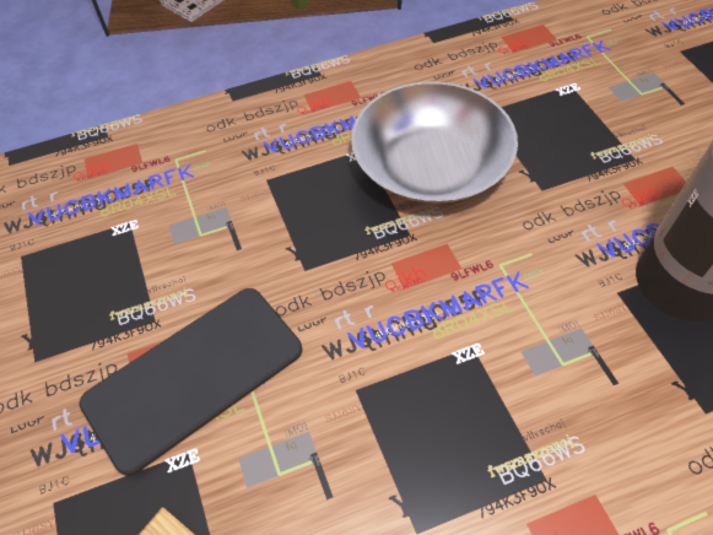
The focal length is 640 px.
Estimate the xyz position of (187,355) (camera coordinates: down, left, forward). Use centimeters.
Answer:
(6.7, 12.9, 48.0)

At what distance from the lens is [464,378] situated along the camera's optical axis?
47.5 centimetres

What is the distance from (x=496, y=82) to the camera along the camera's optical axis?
65.4 cm

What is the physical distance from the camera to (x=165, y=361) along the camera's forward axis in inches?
18.80

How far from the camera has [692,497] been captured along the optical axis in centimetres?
42.4

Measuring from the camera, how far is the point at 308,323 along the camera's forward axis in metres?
0.503

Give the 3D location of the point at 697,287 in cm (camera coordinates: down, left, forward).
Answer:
(1.5, -24.4, 46.5)

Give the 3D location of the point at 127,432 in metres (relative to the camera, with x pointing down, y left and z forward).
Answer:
(0.118, 0.164, 0.447)

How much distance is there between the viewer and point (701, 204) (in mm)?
424

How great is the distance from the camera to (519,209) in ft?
1.846

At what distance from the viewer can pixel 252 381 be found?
46.7cm

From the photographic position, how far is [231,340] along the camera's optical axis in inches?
19.15
